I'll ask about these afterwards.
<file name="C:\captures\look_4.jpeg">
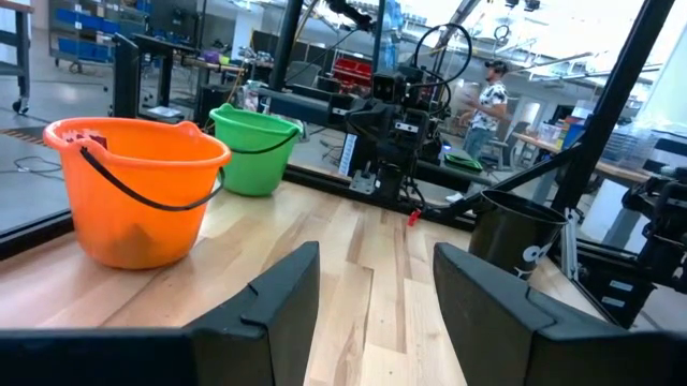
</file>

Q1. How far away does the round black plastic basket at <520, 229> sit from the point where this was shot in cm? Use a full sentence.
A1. The round black plastic basket at <520, 229> is at a depth of 55.1 cm.

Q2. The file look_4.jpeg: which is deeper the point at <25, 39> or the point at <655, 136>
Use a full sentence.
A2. Comparing how far the point at <25, 39> and the point at <655, 136> are from the camera, the farther is the point at <25, 39>.

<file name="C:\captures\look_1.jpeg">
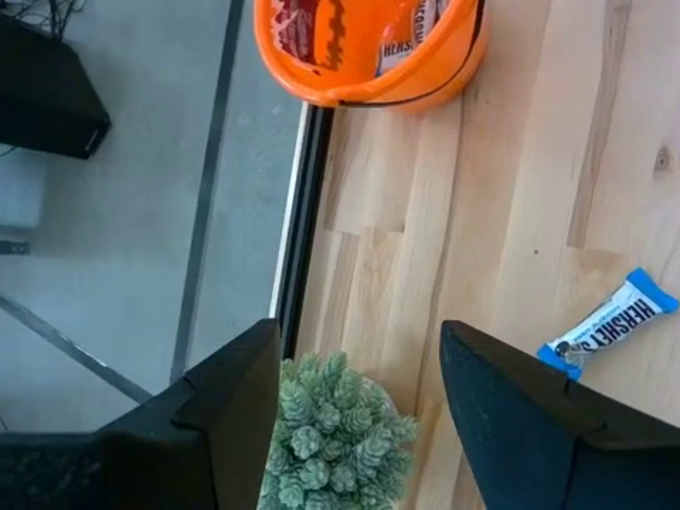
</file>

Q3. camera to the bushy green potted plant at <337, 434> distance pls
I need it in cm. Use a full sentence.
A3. The depth of the bushy green potted plant at <337, 434> is 33.2 cm.

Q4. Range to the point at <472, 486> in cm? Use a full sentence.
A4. The camera is separated from the point at <472, 486> by 38.3 cm.

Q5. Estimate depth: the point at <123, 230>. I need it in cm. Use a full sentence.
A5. From the viewpoint of this photo, the point at <123, 230> is 206.8 cm away.

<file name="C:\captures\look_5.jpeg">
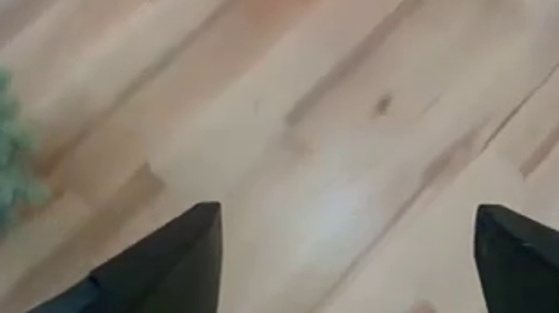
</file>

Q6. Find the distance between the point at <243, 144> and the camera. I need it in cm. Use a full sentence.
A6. Seen from the camera, the point at <243, 144> lies at a depth of 44.1 cm.

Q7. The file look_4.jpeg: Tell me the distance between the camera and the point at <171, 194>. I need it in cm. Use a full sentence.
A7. The distance from the camera to the point at <171, 194> is 32.6 cm.

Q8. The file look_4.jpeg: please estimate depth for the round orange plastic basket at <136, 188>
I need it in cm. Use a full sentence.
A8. Seen from the camera, the round orange plastic basket at <136, 188> lies at a depth of 30.7 cm.

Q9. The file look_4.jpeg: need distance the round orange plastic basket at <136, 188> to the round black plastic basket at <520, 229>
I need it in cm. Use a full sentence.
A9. A straight line from the round orange plastic basket at <136, 188> to the round black plastic basket at <520, 229> would be 52.7 cm long.

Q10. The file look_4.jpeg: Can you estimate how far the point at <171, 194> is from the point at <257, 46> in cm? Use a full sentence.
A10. The 3D distance between the point at <257, 46> and the point at <171, 194> comes to 464.4 cm.

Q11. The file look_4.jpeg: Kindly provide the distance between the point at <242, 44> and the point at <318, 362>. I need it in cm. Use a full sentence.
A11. The distance separating the point at <242, 44> and the point at <318, 362> is roughly 509.6 cm.

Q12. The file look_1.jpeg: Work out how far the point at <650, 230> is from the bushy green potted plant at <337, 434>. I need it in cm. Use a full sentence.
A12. The point at <650, 230> and the bushy green potted plant at <337, 434> are 26.3 cm apart.

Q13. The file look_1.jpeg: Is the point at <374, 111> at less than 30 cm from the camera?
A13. No

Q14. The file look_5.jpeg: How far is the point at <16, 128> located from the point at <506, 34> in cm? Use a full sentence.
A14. Between the point at <16, 128> and the point at <506, 34>, the distance is 38.0 cm.

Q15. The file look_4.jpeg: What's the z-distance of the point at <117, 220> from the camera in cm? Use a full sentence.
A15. From the look of it, the point at <117, 220> is 32.4 cm from the camera.

